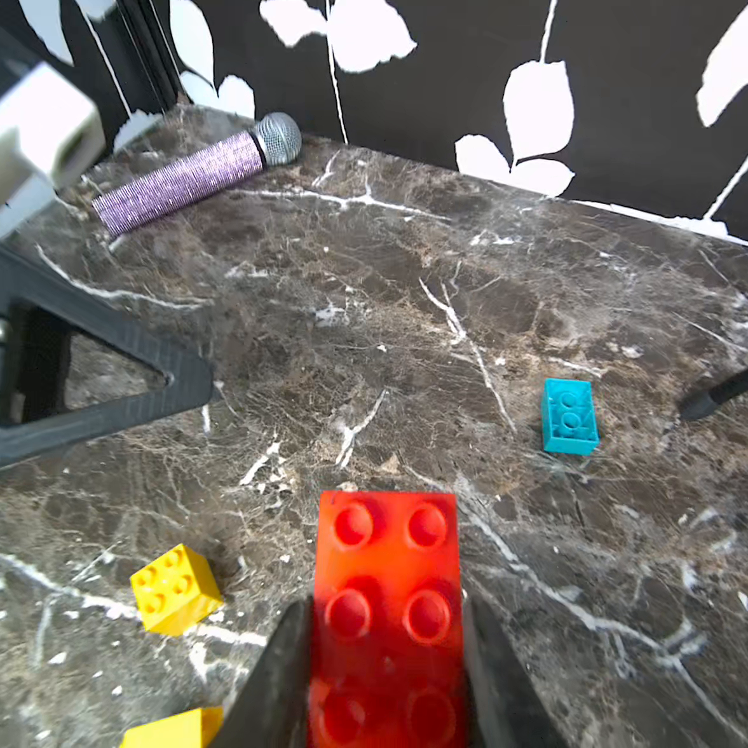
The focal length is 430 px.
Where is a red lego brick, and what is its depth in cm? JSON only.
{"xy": [388, 696], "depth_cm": 8.0}
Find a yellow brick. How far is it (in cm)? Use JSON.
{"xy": [176, 593], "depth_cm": 24.2}
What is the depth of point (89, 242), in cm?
46.9
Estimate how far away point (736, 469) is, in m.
0.303
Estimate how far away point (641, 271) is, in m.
0.406
